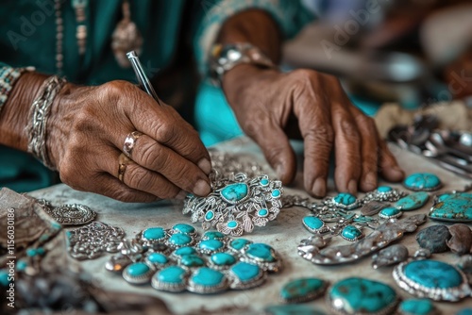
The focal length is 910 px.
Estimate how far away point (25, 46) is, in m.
0.825
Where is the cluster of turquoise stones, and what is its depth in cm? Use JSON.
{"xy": [200, 261], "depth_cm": 59.3}
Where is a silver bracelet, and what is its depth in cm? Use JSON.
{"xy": [42, 119], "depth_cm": 69.1}
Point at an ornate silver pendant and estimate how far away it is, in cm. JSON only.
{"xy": [237, 205], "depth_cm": 65.5}
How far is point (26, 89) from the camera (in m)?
0.706
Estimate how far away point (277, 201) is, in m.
0.652
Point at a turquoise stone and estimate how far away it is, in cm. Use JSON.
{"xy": [432, 273], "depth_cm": 56.8}
